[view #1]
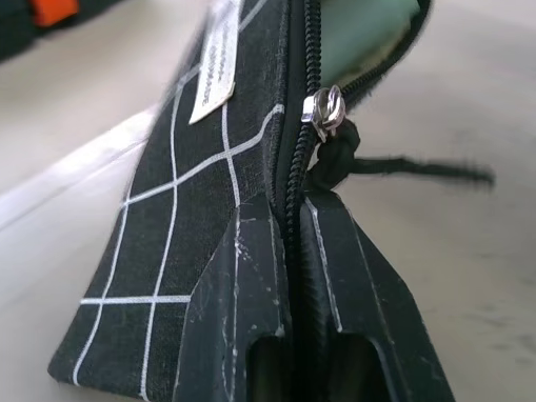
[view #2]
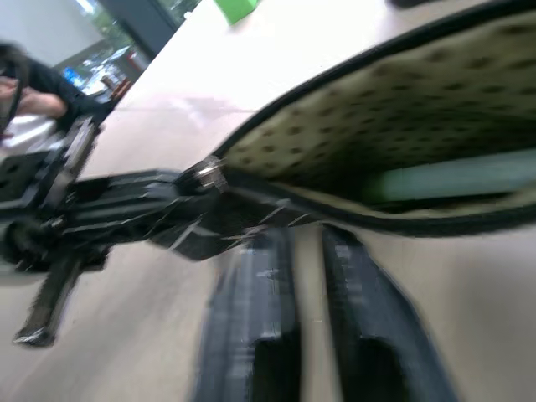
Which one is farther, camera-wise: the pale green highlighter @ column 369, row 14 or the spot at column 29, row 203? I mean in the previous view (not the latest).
spot at column 29, row 203
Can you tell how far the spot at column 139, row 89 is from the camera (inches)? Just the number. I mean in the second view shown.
23.3
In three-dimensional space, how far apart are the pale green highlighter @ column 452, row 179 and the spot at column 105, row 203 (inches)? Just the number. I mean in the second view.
5.6
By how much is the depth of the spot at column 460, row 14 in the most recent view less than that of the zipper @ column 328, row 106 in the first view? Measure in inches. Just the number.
1.0
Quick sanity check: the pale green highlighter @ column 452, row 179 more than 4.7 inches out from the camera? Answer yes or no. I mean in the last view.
no
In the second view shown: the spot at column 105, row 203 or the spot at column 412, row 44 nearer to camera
spot at column 412, row 44
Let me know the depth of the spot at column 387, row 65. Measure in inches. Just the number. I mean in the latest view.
2.8
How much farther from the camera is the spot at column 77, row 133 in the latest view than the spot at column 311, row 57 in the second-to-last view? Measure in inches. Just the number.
2.9
